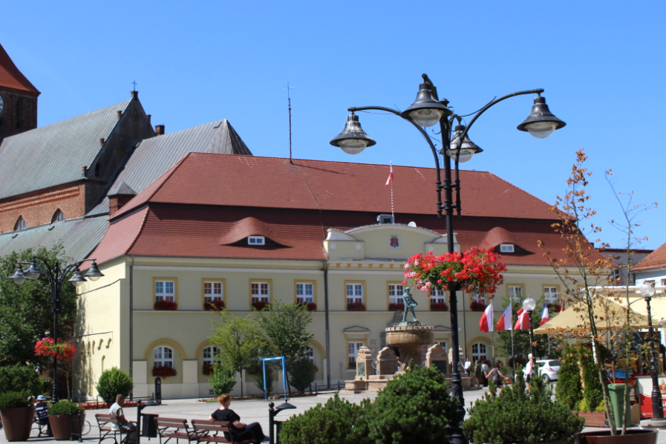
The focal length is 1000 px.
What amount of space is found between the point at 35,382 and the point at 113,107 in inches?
1204

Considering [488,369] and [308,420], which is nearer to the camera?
[308,420]

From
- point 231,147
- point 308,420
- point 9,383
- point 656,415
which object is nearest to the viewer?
point 308,420

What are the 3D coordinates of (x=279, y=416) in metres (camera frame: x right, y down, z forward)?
(-1.39, 5.02, 26.04)

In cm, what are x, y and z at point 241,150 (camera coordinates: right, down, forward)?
(-528, -414, 5766)

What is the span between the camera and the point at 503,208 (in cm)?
5322

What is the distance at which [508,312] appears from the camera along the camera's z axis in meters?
38.8

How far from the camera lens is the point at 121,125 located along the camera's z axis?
63.0m

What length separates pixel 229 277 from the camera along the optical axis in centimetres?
4519

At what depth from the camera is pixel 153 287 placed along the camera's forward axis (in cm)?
4356

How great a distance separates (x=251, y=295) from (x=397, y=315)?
23.8 feet

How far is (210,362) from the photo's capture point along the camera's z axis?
44337 millimetres

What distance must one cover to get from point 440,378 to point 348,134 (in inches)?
163

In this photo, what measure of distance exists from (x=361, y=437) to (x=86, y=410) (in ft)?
88.8

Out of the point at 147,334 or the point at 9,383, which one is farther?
the point at 147,334

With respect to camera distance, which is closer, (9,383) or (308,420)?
(308,420)

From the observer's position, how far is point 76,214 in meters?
60.6

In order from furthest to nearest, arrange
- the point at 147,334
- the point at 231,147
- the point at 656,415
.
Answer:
the point at 231,147, the point at 147,334, the point at 656,415

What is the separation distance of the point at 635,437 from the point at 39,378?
36.5 metres

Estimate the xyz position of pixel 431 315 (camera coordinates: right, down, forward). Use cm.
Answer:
(475, 455, 4901)

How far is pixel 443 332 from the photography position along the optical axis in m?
48.5

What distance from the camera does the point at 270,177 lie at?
49.7m

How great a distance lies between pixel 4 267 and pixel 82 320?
22.6ft
